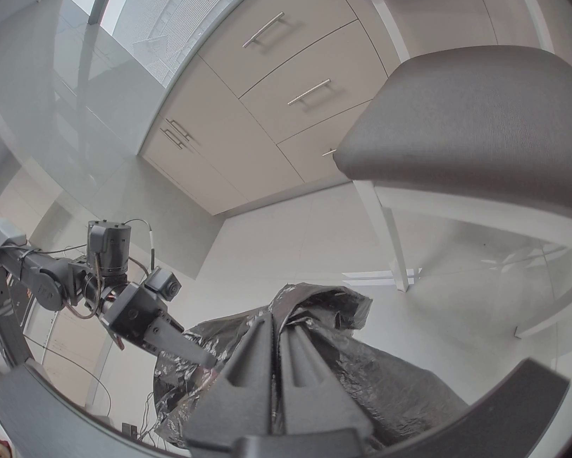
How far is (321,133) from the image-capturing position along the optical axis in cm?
58.9

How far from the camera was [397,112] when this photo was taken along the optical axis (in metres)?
0.150

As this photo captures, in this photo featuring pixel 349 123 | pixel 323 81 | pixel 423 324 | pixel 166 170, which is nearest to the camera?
pixel 423 324

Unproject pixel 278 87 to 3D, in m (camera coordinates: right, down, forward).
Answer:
(-0.018, -0.442, 0.482)

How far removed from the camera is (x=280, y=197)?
3.374 ft

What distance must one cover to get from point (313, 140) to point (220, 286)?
827 millimetres

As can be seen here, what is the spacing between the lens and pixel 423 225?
49.6 centimetres

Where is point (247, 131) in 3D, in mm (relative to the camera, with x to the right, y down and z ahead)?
(-148, -380, 645)

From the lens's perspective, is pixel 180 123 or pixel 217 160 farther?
pixel 217 160

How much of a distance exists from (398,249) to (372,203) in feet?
0.459

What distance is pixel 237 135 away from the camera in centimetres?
67.0

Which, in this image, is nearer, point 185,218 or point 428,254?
point 428,254

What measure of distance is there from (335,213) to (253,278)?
464 mm

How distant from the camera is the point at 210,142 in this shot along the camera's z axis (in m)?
0.725

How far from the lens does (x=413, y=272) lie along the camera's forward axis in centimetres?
44.5

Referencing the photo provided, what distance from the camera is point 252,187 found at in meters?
0.920

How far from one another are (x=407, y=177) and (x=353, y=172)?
0.172 feet

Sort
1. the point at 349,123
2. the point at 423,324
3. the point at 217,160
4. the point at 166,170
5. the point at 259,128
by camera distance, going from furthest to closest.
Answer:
the point at 166,170 > the point at 217,160 > the point at 259,128 > the point at 349,123 > the point at 423,324

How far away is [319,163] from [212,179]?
58.8 cm

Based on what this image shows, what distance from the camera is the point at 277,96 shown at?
505mm

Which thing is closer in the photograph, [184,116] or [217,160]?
[184,116]

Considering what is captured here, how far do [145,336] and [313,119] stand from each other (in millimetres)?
673

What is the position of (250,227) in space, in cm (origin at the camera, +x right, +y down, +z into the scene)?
(-20.9, -0.6, 108.3)
